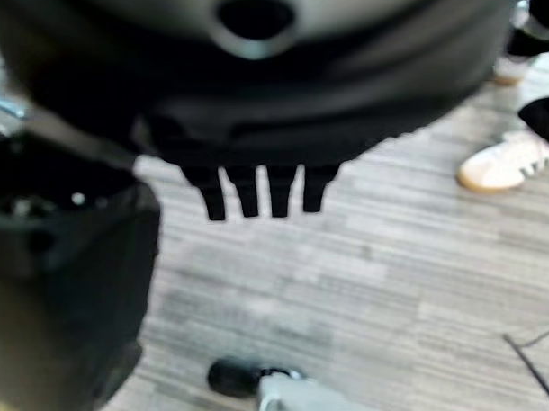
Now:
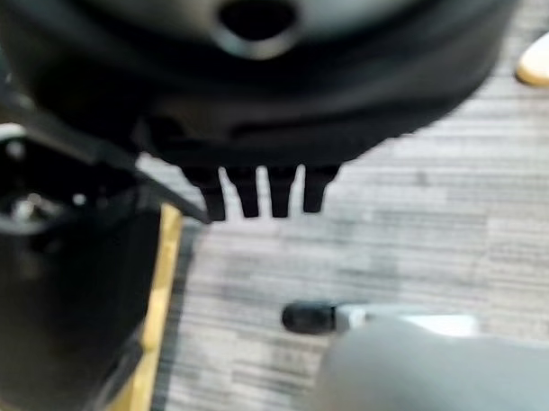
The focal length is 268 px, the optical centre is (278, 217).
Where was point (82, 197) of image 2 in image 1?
on the gripper
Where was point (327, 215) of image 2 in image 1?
[276, 270]
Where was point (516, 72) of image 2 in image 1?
[457, 175]
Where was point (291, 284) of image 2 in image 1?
[225, 337]
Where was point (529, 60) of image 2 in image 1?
[469, 168]
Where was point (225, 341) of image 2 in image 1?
[140, 392]
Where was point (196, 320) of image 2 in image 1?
hidden
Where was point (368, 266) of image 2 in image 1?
[306, 330]
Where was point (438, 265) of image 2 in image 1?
[371, 340]
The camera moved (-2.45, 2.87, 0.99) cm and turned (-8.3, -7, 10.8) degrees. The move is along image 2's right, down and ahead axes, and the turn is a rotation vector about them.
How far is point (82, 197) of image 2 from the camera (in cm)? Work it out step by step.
Same point in image 1: it moves with the camera, so can't triangulate
Estimated depth: about 7.6 cm
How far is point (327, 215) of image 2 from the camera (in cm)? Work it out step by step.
Same point in image 1: (276, 270)
Lens distortion: small
Without the rotation = (276, 270) rotated by (8.3, 7, -10.8) degrees = (315, 227)
Disparity in x = 315 - 327 = -12 px
Pixels from centre = 315 - 278 = 37 px
Depth = (focal length * move right - pixels from centre * move ahead) / disparity = (268 * (-2.45) - 37 * 0.99) / (-12) = (-656.6 - 36.63) / (-12) = -693.23 / (-12) = 57.8 cm
